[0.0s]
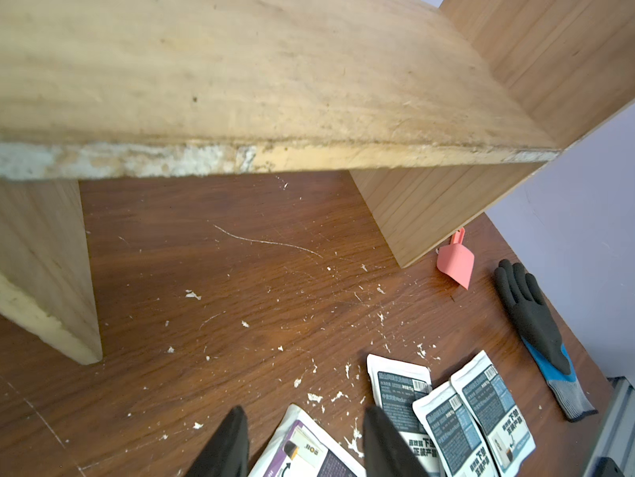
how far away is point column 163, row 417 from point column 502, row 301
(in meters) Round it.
0.51 m.
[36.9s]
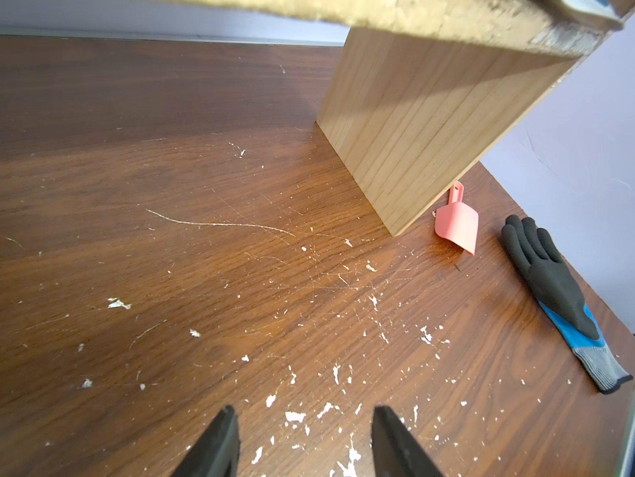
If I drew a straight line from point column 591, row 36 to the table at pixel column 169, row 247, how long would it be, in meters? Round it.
0.31 m.
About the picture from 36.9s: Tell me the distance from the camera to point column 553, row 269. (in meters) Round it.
0.39 m.
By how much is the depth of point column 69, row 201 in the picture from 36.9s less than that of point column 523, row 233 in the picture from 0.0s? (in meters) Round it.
0.38 m.
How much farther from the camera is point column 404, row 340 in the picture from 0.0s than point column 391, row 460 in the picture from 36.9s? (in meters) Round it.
0.28 m.
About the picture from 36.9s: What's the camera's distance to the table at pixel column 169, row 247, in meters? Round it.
0.23 m.
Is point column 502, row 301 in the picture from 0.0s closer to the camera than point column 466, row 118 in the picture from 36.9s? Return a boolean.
False
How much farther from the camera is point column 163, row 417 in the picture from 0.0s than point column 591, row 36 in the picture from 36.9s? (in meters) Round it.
0.03 m.
